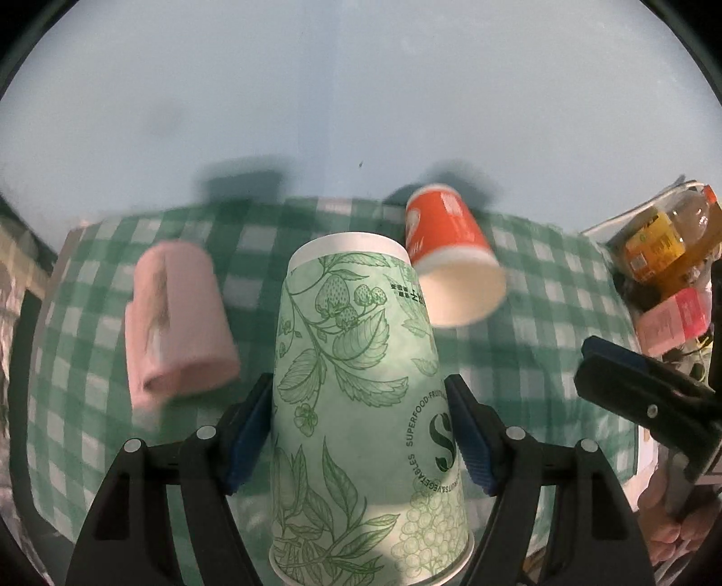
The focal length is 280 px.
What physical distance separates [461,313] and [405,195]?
0.449 ft

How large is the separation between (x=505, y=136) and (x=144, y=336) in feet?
1.06

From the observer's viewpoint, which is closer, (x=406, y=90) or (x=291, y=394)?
(x=291, y=394)

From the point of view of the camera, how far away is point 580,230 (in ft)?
1.06

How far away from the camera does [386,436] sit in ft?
0.23

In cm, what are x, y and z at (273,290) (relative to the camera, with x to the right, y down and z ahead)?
(-7.2, -1.1, 22.2)

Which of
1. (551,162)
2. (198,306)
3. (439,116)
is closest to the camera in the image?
(198,306)

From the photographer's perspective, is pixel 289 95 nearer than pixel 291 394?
No

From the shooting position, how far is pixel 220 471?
0.06m

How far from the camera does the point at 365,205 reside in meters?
0.28

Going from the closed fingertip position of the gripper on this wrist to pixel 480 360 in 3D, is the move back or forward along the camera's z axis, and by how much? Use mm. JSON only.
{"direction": "forward", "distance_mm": 96}

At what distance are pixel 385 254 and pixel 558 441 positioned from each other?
26.9cm

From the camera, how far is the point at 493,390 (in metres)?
0.22

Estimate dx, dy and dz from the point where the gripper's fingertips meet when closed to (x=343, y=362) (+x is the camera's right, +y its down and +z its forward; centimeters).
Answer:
(-0.5, -1.7, -4.9)

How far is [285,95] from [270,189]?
10.4cm

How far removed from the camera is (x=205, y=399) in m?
0.18

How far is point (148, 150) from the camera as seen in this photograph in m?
0.17

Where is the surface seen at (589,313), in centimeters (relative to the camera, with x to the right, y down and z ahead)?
(30.8, 1.2, 27.7)

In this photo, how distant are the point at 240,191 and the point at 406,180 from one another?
16.6 centimetres

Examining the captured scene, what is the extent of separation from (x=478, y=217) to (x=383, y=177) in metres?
0.13

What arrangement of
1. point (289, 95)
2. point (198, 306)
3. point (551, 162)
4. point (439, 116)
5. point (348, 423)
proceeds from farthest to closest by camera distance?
1. point (551, 162)
2. point (439, 116)
3. point (289, 95)
4. point (198, 306)
5. point (348, 423)

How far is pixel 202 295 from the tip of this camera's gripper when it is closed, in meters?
0.10

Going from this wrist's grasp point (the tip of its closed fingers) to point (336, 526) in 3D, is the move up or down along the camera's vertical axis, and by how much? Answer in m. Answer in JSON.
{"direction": "down", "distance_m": 0.026}

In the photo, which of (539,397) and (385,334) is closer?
(385,334)

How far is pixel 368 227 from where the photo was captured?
0.27m

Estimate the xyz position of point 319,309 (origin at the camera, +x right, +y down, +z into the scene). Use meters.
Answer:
(-0.013, 0.002, 0.091)

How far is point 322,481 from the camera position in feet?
0.22
